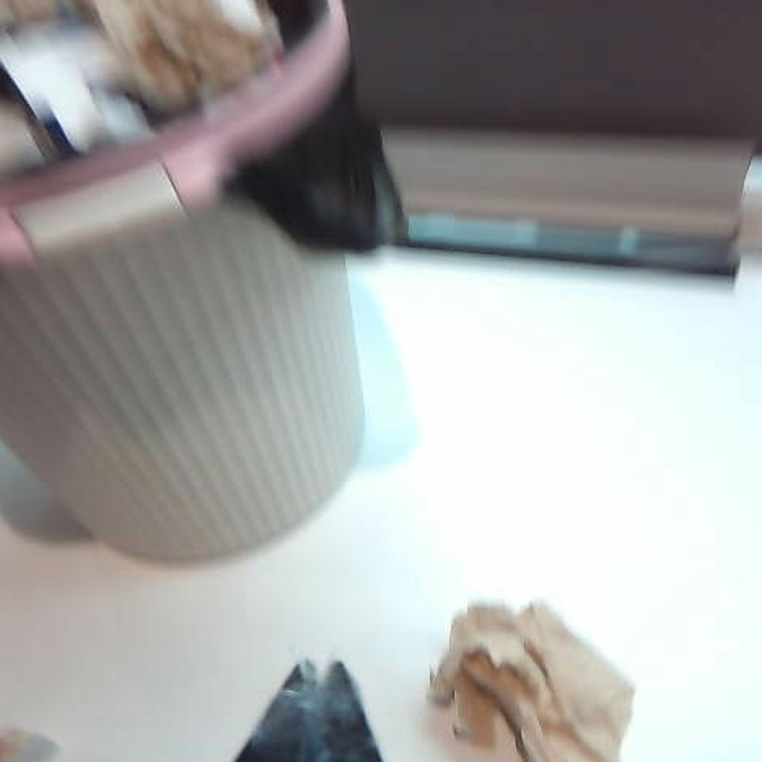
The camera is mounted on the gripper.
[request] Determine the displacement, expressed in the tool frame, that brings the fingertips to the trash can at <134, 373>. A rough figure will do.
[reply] 9 cm left; 7 cm down; 19 cm forward.
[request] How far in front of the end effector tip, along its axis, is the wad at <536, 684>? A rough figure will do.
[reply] About 14 cm.
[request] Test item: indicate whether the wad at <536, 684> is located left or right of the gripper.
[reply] Right.
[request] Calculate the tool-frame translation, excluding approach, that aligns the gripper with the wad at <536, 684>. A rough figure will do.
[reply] 7 cm right; 19 cm down.
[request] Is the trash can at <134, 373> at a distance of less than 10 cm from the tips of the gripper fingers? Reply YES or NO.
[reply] NO.
